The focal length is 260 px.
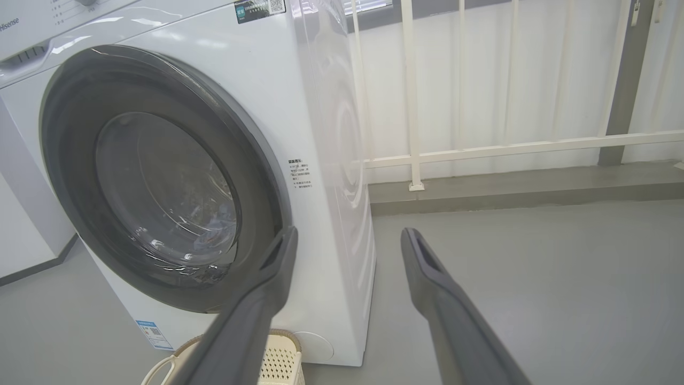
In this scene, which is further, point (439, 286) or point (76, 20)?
point (76, 20)

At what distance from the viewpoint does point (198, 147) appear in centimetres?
43.8

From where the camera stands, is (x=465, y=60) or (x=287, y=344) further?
(x=465, y=60)

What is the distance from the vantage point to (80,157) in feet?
1.490

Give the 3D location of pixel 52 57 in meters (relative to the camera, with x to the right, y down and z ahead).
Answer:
(-0.463, -0.251, 0.394)

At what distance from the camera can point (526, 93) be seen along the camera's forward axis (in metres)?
1.088

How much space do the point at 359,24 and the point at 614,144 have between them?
1157 mm

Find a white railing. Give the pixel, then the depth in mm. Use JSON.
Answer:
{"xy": [482, 151], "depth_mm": 1176}

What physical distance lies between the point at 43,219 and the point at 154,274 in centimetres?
154.2

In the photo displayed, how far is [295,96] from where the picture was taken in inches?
13.67

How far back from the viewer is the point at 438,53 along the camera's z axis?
3.583 feet

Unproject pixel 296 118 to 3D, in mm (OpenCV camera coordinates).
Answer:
(-60, -130, 359)

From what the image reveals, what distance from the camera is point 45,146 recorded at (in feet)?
1.414

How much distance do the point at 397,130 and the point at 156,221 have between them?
3.428 ft

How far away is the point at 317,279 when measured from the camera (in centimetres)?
48.1

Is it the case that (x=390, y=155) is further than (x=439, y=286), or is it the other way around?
(x=390, y=155)

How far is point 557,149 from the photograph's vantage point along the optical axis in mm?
1127

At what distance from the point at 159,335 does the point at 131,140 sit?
0.495m
